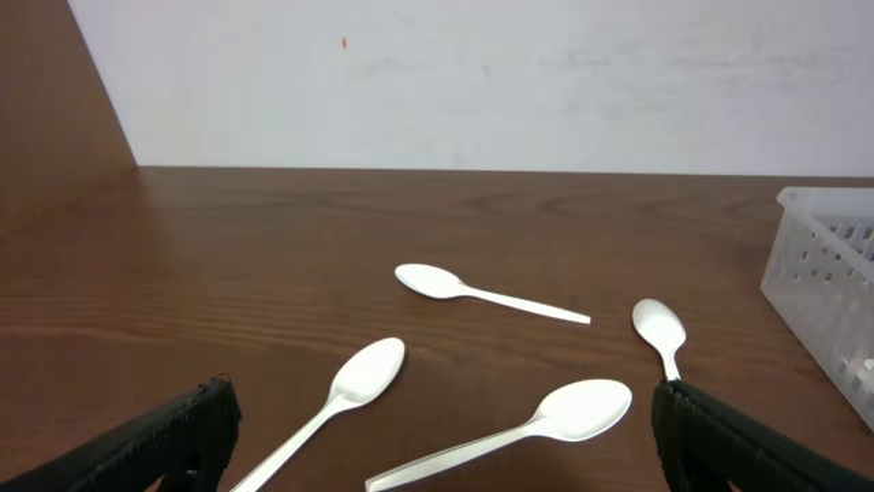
**Question:** How far ahead of your fingertips is the white plastic spoon seen at [365, 375], counting only the way the gripper faces?
**Answer:** 16.3 cm

**Question:** Looking at the image, does the white plastic spoon seen at [365, 375] sit to the right of the end effector? Answer yes or no.
**Answer:** No

**Question:** Can you tell me the distance from the gripper's fingers to the white basket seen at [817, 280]?
**Answer:** 33.2 cm

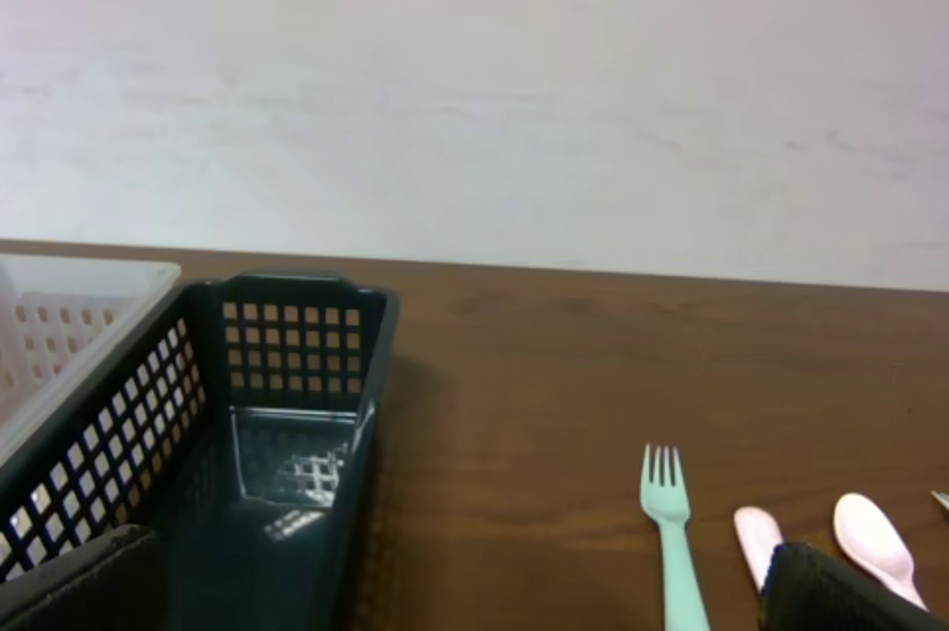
**Question:** How far ahead of your fingertips is the white plastic spoon seen at [871, 541], counting only the way the gripper faces?
**Answer:** 17.9 cm

**Question:** Looking at the image, does the white plastic spoon seen at [871, 541] sit to the right of the end effector? Answer yes or no.
**Answer:** Yes

